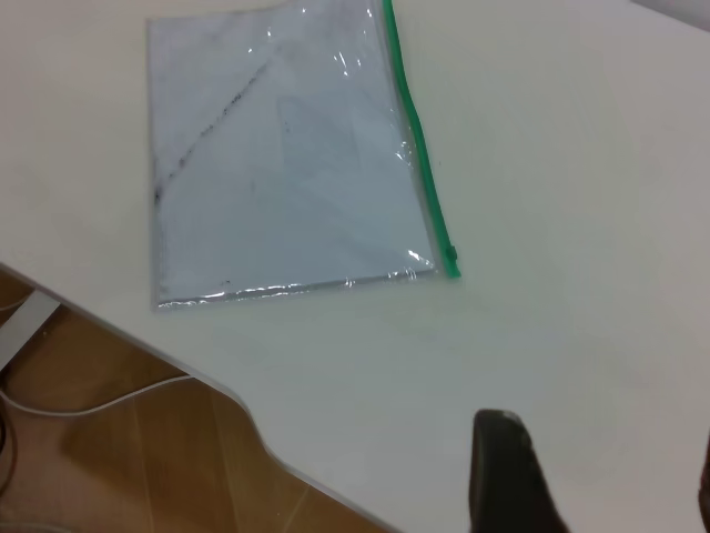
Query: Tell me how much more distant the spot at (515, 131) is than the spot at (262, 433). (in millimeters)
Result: It's 150 millimeters farther away.
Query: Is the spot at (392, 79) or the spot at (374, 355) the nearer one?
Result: Closer: the spot at (374, 355)
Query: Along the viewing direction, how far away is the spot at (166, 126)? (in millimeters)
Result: The spot at (166, 126) sits about 599 millimeters away.
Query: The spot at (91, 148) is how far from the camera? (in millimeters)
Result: Maybe 584 millimeters.
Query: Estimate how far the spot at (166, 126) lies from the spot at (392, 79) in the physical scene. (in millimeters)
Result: Roughly 213 millimeters in a straight line.
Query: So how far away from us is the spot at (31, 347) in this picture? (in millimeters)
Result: The spot at (31, 347) sits about 1435 millimeters away.
